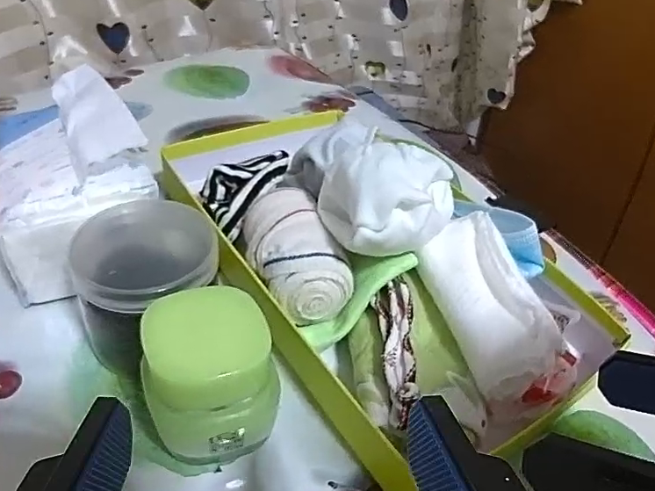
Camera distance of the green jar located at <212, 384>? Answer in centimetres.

18.4 cm

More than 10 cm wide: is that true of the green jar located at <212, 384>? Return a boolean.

False

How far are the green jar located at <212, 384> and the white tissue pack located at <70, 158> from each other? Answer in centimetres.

15.7 cm

